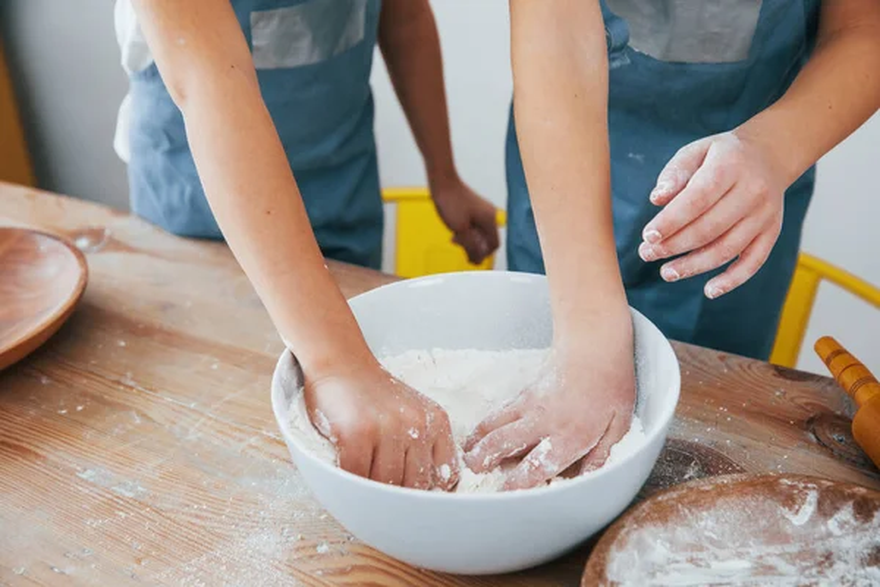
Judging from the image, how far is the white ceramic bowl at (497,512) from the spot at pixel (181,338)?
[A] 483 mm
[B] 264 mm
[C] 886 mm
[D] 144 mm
[A]
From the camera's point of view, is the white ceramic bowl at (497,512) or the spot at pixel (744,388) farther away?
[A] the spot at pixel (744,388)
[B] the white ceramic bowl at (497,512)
[A]
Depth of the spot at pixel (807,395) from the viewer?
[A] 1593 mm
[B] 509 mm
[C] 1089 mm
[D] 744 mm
[C]
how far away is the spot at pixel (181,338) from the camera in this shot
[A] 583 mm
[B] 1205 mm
[B]
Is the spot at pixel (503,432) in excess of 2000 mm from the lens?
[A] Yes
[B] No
[B]
